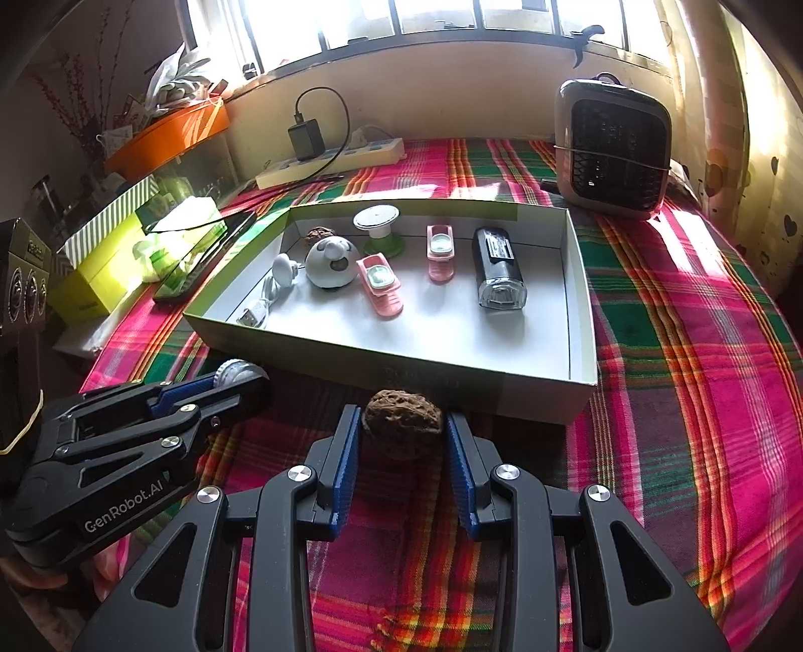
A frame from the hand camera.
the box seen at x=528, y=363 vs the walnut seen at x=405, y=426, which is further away box
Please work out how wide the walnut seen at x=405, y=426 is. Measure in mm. 29
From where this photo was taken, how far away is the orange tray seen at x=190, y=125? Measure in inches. 13.6
